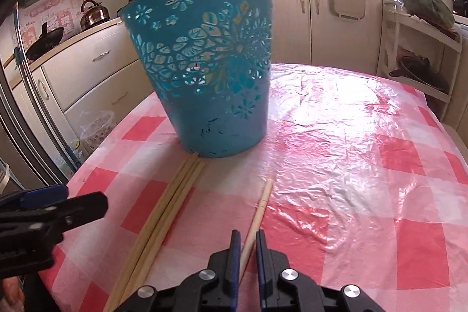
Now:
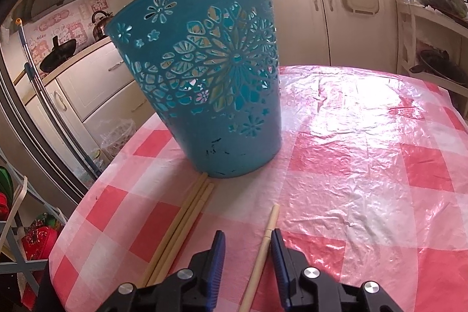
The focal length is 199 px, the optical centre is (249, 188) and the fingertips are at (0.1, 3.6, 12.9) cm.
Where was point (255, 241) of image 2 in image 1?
[248, 211]
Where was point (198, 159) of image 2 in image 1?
[192, 139]
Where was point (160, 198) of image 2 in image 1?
[151, 177]
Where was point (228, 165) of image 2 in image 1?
[220, 145]
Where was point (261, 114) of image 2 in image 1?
[254, 99]
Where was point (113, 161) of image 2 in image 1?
[100, 146]
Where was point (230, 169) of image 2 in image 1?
[222, 149]
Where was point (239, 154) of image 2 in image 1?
[231, 135]
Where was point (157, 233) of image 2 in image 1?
[149, 208]
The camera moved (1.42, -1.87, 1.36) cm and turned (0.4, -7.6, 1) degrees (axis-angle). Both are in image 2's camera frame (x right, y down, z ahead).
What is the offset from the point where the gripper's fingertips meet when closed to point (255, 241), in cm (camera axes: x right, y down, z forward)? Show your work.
Same point in image 1: (248, 211)
Lens distortion: small
Corrected for the turn = (248, 211) rotated by (-0.4, 7.6, -1) degrees = (275, 212)
Disparity in y = 212 - 241 = -29 px
Pixels from centre = 212 - 188 = 24 px
Depth = (focal length * move down - pixels from centre * move ahead) / disparity = (199 * (-1.87) - 24 * 1.36) / (-29) = (-372.13 - 32.64) / (-29) = -404.77 / (-29) = 14.0 cm
Right of the camera = (x - centre x) * depth / focal length = (255 - 249) * 14.0 / 199 = 0.4 cm
Down from the camera = (y - centre y) * depth / focal length = (241 - 188) * 14.0 / 199 = 3.7 cm
From the fingertips = (right, down, depth) - fingertips = (0.4, 3.7, 14.0) - (0.1, 3.6, 12.9) = (0.3, 0.1, 1.1) cm
Between the fingers? maybe
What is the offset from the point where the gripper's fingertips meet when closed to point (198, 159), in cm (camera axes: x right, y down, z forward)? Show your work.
Same point in image 1: (192, 139)
Lens distortion: too large to triangulate
Depth ≈ 16.7 cm
Right of the camera = (x - centre x) * depth / focal length = (198 - 249) * 16.7 / 199 = -4.3 cm
Down from the camera = (y - centre y) * depth / focal length = (159 - 188) * 16.7 / 199 = -2.4 cm
From the fingertips = (right, down, depth) - fingertips = (-4.3, -2.4, 16.7) - (0.1, 3.6, 12.9) = (-4.4, -6.0, 3.8) cm
Between the fingers? no
